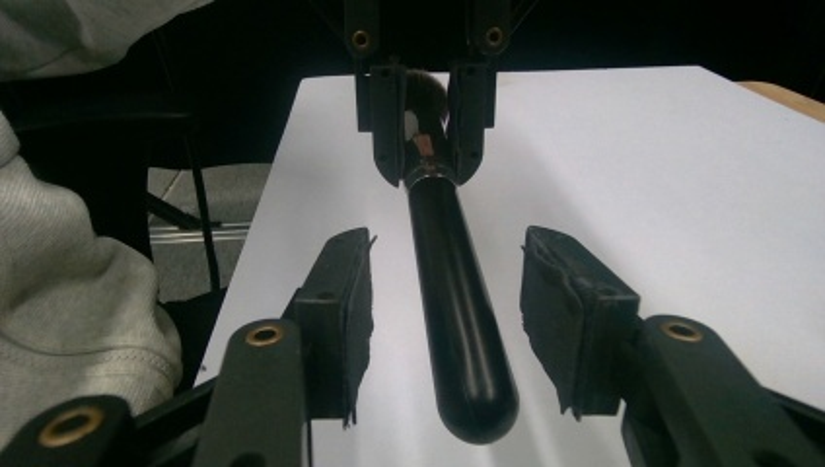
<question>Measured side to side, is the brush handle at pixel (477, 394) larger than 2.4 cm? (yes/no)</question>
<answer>No.</answer>
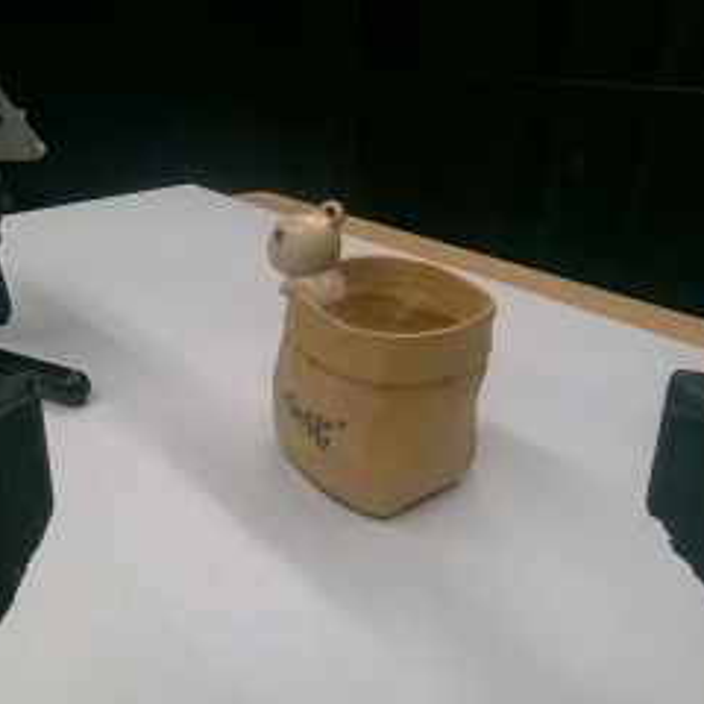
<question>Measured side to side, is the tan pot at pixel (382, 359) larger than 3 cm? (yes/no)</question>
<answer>Yes.</answer>
